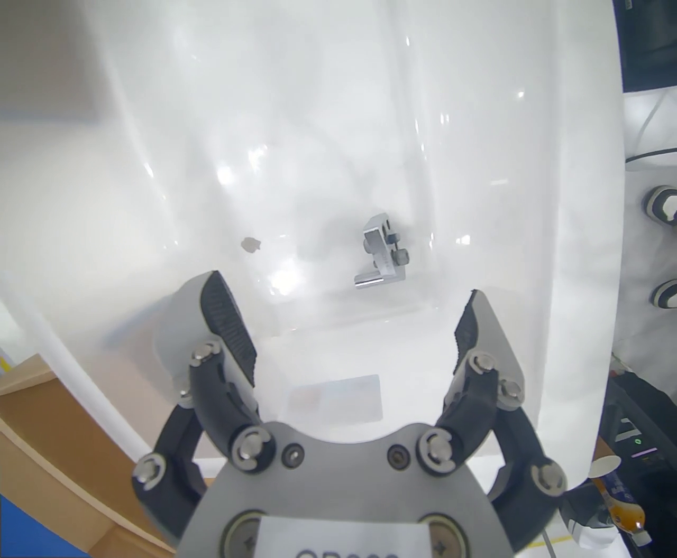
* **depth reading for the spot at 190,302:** 9.9 cm
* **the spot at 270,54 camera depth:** 12.9 cm
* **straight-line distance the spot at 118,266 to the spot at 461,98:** 21.2 cm
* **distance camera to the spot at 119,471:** 27.3 cm
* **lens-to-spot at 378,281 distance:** 17.3 cm
